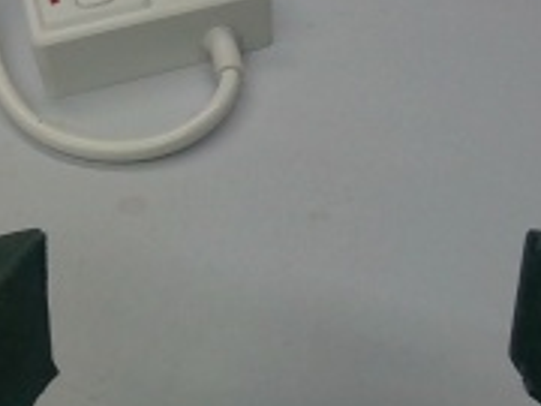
- Euclidean the spot at pixel 1,305–the spot at pixel 479,172 (millimeters): 170
- nearer to lens (the spot at pixel 13,13 / the spot at pixel 232,199): spot at pixel 232,199
- the spot at pixel 1,305 depth (millimeters): 79
- depth reading for the spot at pixel 479,172 (millimeters): 214
- viewer distance to the spot at pixel 91,163 (millimeters): 214
- the spot at pixel 103,398 observed depth (millimeters): 165
- the spot at pixel 521,82 camera range (millimeters): 240
